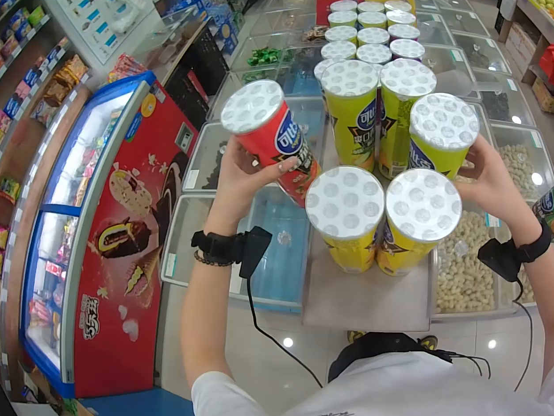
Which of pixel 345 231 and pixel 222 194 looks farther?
pixel 222 194

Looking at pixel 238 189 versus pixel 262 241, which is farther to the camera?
pixel 262 241

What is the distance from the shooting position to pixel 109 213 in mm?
1185

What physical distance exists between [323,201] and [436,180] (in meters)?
0.109

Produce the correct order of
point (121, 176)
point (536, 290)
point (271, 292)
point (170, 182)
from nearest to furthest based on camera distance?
point (536, 290), point (271, 292), point (121, 176), point (170, 182)

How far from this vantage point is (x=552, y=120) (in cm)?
128.2

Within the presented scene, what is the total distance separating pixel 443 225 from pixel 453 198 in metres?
0.029

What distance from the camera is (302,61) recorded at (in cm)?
98.8

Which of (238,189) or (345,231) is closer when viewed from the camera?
(345,231)

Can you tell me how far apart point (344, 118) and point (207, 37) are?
2091 mm

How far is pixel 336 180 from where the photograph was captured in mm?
249

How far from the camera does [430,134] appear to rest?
0.215 metres

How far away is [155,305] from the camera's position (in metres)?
1.453

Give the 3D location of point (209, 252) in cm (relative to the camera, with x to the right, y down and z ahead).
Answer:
(-8.6, 5.5, 33.6)

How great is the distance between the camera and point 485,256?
26.9 centimetres

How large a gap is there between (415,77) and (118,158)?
4.570 feet

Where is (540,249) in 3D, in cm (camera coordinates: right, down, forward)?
(30.3, 5.2, 20.3)

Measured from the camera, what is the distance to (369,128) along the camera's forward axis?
1.146ft

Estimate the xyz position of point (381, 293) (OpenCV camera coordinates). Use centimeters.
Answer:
(15.8, 13.5, 38.4)

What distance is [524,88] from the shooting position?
1.393m

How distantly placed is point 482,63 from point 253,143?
49.95 inches

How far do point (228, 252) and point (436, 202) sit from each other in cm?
25.2

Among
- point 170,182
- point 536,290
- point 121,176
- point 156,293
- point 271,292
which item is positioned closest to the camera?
point 536,290
